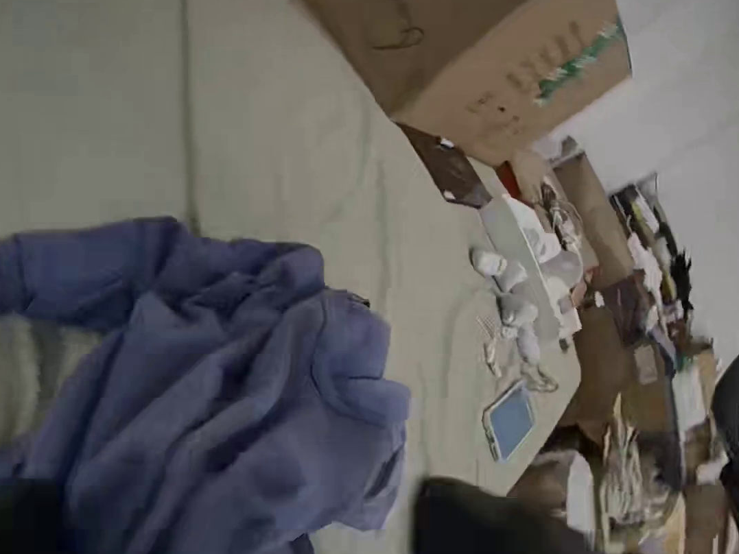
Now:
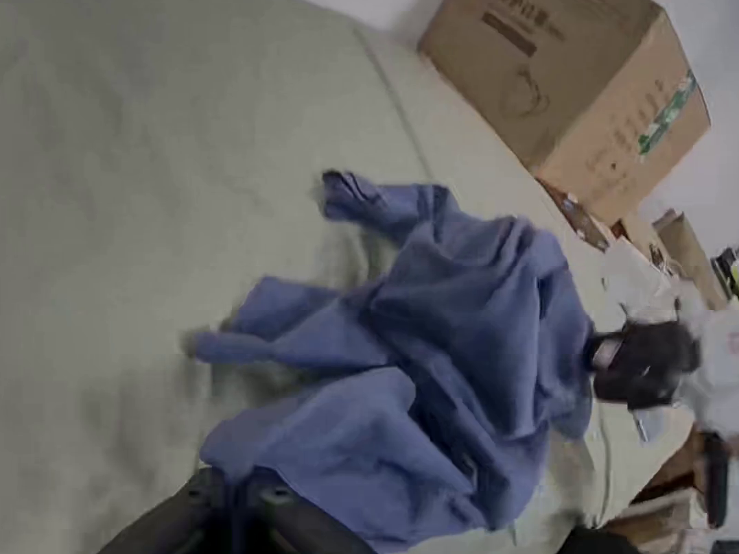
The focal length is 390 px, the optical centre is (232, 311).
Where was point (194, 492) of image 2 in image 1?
on the gripper
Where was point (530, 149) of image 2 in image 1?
[395, 88]
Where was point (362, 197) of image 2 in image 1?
[28, 282]
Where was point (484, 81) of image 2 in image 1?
[345, 4]
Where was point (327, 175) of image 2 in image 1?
out of view
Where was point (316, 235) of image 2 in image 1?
out of view
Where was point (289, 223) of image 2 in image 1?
out of view
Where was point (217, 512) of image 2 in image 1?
on the gripper
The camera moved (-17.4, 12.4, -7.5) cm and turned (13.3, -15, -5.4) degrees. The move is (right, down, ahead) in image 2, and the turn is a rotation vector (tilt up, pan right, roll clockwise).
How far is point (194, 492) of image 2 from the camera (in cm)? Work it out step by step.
Same point in image 1: it moves with the camera, so can't triangulate
Depth by eye: about 9.2 cm
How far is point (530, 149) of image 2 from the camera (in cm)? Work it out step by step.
Same point in image 1: (395, 88)
Lens distortion: too large to triangulate
Depth by eye: about 63.1 cm
